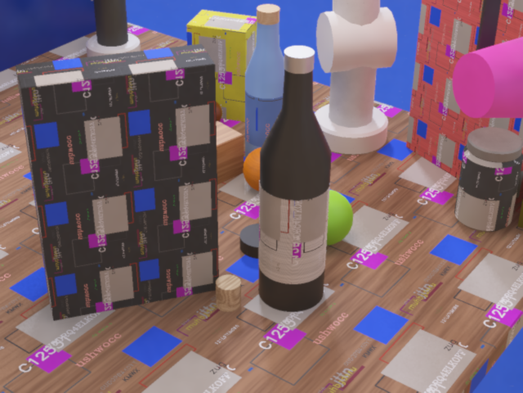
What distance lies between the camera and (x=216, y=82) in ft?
4.64

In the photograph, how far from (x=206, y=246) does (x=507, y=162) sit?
387 mm

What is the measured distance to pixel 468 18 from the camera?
46.89 inches

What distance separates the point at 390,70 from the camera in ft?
12.56

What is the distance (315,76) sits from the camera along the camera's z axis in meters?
3.77

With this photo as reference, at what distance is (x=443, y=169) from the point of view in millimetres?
1320

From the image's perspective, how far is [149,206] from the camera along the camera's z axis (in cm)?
99.4

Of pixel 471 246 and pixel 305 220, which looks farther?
pixel 471 246

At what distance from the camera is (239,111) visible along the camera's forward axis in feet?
4.69

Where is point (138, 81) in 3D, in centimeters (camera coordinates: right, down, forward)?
(-12.1, -11.3, 91.4)

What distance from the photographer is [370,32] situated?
1.27 meters

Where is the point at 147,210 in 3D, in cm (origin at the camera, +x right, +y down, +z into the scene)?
(-12.2, 1.5, 99.6)

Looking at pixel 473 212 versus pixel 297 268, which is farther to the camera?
pixel 473 212

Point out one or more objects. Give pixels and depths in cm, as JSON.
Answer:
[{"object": "jar", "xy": [489, 178], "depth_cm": 114.3}, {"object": "bottle", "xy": [264, 79], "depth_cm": 123.7}]

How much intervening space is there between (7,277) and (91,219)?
7.29 inches

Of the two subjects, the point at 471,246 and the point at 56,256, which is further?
the point at 471,246

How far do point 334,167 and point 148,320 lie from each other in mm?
410

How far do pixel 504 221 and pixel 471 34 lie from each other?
0.797ft
